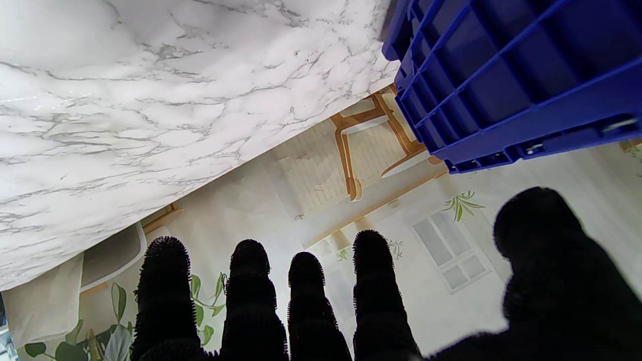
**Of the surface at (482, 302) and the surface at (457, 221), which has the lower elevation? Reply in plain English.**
Of the surface at (482, 302) and the surface at (457, 221), the surface at (457, 221) is lower.

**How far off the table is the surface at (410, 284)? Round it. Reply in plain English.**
Measured up from the table, the surface at (410, 284) is at 35 cm.

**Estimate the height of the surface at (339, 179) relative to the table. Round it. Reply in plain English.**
Measured up from the table, the surface at (339, 179) is at 9 cm.

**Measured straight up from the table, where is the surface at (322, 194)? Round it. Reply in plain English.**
Relative to the table, the height of the surface at (322, 194) is 10 cm.

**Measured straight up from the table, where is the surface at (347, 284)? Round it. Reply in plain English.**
Measured up from the table, the surface at (347, 284) is at 29 cm.

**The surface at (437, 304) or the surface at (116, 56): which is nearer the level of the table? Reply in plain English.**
Of the surface at (437, 304) and the surface at (116, 56), the surface at (116, 56) is lower.

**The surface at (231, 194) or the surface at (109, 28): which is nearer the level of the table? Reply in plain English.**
The one that's lower is the surface at (109, 28).

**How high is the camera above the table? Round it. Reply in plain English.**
The lens's height over the table is 12 cm.

